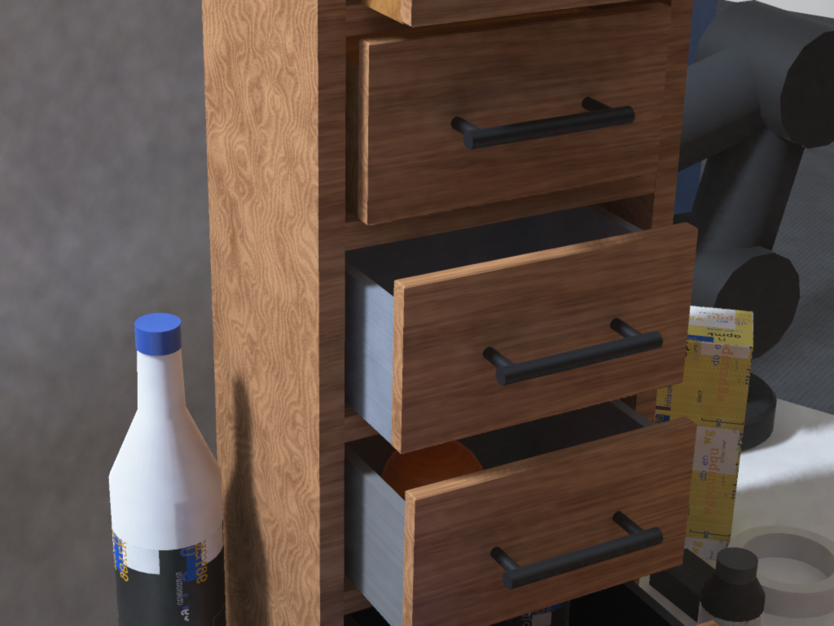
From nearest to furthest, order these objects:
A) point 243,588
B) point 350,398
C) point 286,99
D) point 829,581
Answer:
point 286,99
point 350,398
point 243,588
point 829,581

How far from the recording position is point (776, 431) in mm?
1578

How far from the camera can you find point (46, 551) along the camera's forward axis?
1534 millimetres

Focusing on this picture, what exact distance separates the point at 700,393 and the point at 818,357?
1897mm

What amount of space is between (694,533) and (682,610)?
3.31 inches

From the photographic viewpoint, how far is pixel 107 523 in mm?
1599

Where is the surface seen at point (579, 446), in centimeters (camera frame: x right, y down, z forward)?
(10.2, 8.3, 102.0)

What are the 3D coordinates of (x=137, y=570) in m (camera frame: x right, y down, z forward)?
(-0.190, 0.174, 1.105)

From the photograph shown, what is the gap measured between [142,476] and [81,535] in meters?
0.520

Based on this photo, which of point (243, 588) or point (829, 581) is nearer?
point (243, 588)

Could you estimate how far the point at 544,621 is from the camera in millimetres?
1127

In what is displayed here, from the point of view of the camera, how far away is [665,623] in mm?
1109

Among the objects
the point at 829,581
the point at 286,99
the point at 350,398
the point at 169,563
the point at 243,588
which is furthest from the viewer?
the point at 829,581

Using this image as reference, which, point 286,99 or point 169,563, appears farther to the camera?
point 169,563

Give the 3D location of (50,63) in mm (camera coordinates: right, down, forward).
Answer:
(-310, -211, 1381)

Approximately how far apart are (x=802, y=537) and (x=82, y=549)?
0.682m

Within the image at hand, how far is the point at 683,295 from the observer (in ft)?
3.372

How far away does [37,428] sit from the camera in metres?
1.480

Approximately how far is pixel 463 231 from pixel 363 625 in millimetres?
285

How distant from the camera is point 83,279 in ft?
4.863

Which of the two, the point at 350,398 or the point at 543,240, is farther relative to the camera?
the point at 543,240

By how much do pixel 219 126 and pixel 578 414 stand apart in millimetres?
327

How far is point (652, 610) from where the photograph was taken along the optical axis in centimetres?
112.0
